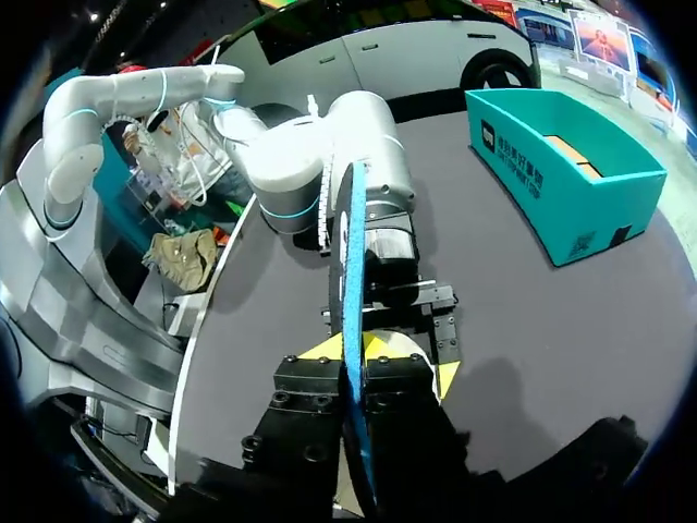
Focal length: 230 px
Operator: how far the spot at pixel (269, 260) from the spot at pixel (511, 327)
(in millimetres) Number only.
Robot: 415
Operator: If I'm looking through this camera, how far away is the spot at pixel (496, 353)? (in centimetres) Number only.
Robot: 20.0
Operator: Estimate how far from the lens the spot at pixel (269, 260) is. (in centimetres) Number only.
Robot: 43.1
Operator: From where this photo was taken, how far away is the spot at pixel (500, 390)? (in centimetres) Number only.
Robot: 17.2
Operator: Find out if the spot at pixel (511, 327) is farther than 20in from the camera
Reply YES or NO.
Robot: NO
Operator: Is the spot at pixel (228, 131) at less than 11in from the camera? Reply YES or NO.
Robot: NO
